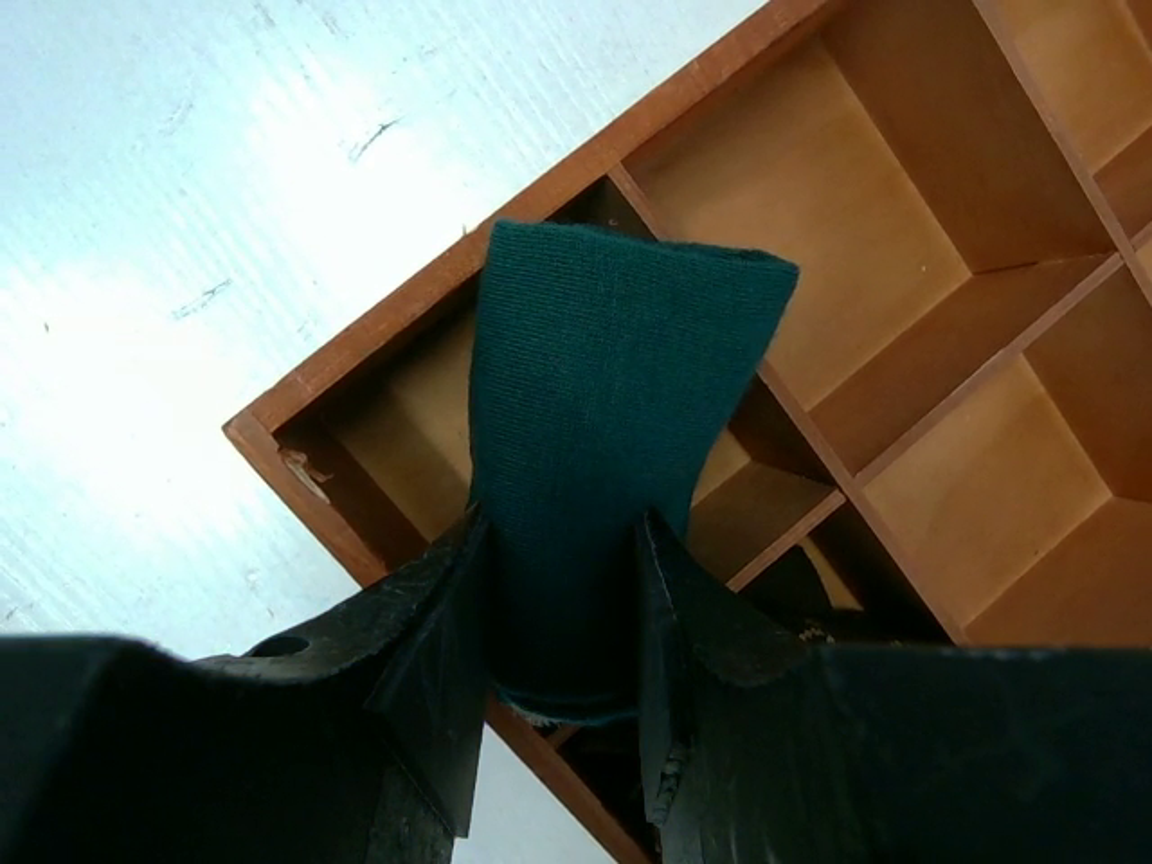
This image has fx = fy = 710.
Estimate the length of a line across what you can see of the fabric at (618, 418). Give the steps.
True span ≈ 9.0 cm
Edges: (575, 720), (644, 242)
Span in the image = √((644 − 575)² + (720 − 242)²) = 483 px
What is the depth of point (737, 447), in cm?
18.7
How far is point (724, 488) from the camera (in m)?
0.18
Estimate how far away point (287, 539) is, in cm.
17.4
